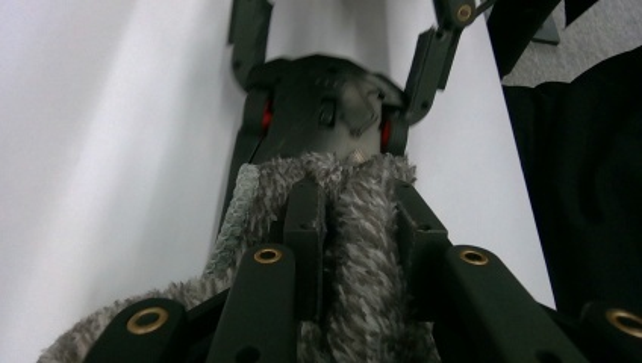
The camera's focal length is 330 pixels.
Input: What's the straight distance from the point at [20, 124] over to the point at [604, 43], in cm? Roughly is fine. Leave out the unit.
Output: 164
Input: What's the straight distance from the point at [355, 180] over to the point at [205, 40], in cm? Roughly is fine. Leave out the unit.
Output: 14
Input: What's the straight distance from the point at [586, 269] over to the point at [620, 68], in cm? Roughly is fine. Leave out the unit.
Output: 22
Input: How far from the camera would you say the point at [604, 43] is, in cm? Roughly is fine. Leave out the unit.
Output: 119
Input: What's the extra depth of the point at [620, 68] beyond the point at [91, 99], in cm? Roughly is fine. Leave out the unit.
Output: 15
Input: i need the depth for the point at [586, 269]
Answer in cm. Roughly is fine. Leave out the unit.
Output: 22
Input: Of the point at [20, 124] and the point at [355, 180], is the latter farther from the camera?
Output: No.
